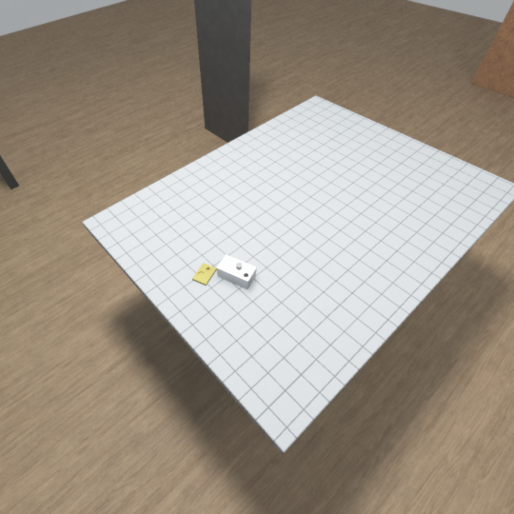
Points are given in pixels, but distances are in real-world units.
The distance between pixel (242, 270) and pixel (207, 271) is 10 centimeters.
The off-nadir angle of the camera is 39 degrees.
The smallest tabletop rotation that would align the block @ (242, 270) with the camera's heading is 67 degrees.
